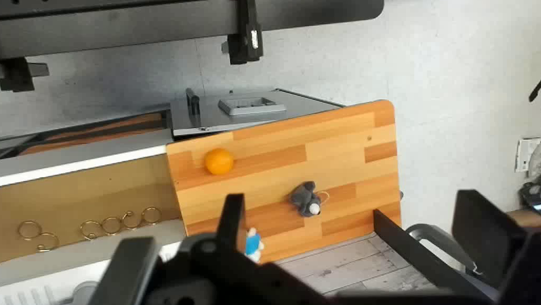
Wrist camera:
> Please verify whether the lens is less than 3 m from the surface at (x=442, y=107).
Yes.
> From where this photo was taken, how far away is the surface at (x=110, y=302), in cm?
Approx. 9.1 cm.
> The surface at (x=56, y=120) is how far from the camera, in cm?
Approx. 103.9 cm.
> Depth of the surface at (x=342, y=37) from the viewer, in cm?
Approx. 115.1 cm.
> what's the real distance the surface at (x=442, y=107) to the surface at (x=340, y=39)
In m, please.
Approx. 0.433 m.
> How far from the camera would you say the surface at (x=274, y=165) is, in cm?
Approx. 62.5 cm.
